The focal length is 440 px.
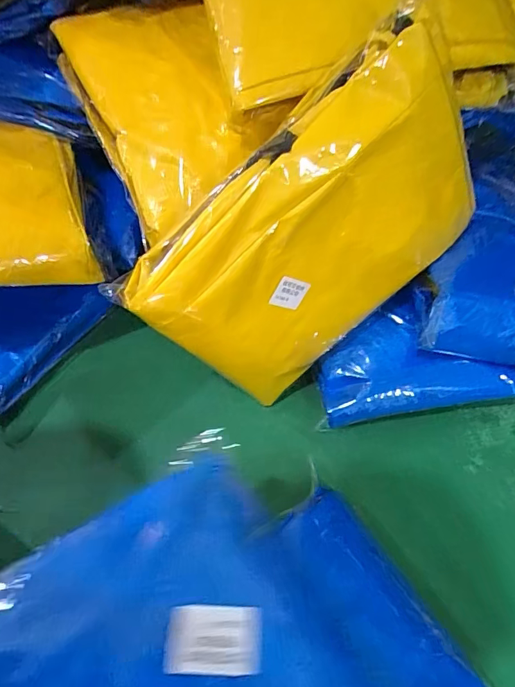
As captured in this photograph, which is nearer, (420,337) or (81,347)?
(420,337)

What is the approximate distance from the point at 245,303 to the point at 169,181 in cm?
15.2

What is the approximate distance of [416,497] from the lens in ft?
1.612

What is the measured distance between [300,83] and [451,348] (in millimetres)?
308

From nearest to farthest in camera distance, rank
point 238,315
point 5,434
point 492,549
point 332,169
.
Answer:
point 332,169, point 238,315, point 492,549, point 5,434

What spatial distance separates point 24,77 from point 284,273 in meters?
0.417

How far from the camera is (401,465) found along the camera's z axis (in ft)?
1.673

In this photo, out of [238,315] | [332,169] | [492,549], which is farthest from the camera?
[492,549]

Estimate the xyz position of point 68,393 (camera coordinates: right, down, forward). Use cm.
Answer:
(-24.2, 6.4, 56.6)

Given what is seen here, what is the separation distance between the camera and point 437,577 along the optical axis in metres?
0.444

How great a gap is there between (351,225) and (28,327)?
44.2cm

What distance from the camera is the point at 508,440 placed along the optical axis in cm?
52.1

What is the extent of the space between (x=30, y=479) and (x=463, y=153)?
0.579 metres

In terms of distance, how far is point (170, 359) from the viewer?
595mm

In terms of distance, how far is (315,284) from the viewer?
43.0 centimetres

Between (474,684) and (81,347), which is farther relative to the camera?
(81,347)

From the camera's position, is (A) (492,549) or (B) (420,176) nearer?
(B) (420,176)

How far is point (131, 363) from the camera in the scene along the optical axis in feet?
1.949

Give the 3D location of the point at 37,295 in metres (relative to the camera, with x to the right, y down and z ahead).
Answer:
(-0.287, -0.063, 0.575)

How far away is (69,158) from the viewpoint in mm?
556

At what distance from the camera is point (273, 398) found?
53.2cm

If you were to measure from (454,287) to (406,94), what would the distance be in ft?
0.672

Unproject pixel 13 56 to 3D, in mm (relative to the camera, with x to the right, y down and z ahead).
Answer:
(-291, -342, 526)
